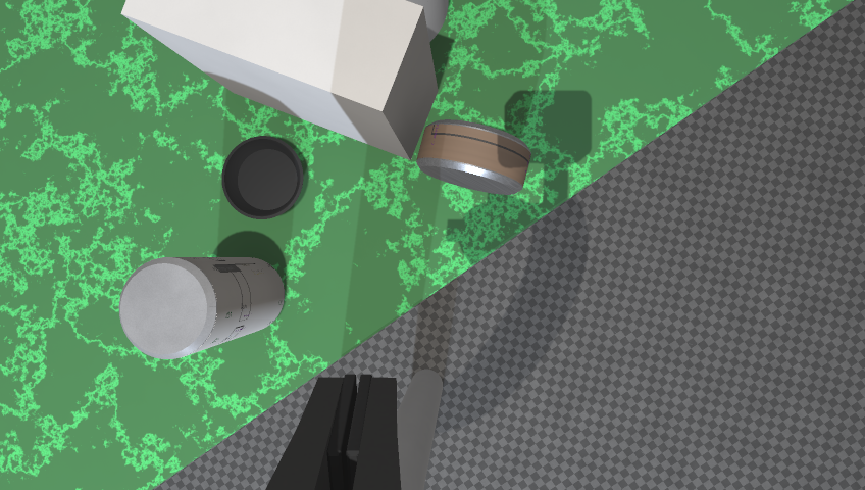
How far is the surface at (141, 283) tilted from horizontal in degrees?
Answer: 0
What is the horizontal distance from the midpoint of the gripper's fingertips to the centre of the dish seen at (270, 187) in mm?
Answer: 185
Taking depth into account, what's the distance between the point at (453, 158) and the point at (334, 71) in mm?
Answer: 98
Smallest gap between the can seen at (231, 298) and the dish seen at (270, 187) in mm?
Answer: 34
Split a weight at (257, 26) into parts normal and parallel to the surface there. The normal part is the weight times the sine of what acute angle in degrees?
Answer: 90
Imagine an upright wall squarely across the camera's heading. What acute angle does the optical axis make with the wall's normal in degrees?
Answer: 86
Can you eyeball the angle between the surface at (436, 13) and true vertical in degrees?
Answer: 0
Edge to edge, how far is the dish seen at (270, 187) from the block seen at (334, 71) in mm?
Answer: 25
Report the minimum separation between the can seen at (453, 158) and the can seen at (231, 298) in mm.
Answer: 154
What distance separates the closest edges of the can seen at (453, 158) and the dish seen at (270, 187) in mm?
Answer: 104
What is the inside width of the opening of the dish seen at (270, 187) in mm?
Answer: 68
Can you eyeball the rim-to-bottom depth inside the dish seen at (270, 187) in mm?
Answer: 10
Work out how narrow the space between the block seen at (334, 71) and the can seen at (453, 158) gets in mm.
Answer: 10
